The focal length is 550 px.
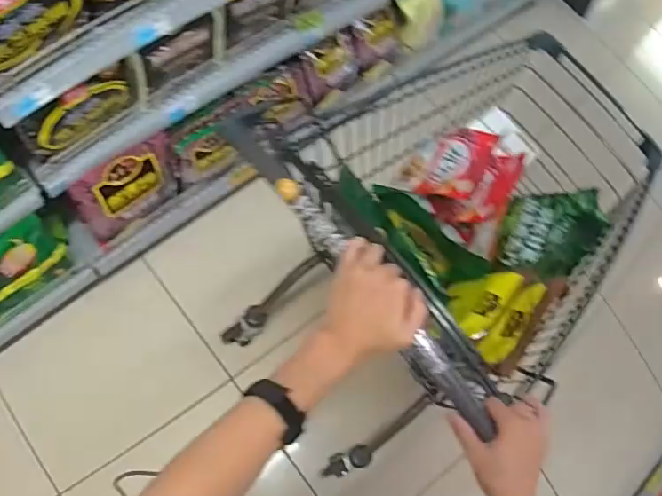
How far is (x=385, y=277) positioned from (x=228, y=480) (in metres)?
0.258

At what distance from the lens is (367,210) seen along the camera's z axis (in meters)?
0.871

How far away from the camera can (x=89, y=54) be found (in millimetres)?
984

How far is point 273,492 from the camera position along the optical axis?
4.596 feet

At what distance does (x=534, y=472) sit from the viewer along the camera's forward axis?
0.515 meters

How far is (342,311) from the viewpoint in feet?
1.797

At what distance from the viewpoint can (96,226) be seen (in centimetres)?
134.6

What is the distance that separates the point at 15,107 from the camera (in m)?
0.912

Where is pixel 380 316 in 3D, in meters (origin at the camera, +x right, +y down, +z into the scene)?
(0.050, 0.066, 0.541)

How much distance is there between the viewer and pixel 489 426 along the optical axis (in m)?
0.531

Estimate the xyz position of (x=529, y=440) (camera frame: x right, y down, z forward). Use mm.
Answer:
(218, 186, 521)

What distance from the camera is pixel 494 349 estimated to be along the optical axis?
868mm

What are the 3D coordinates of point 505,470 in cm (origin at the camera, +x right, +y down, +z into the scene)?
(19.1, 21.3, 51.0)
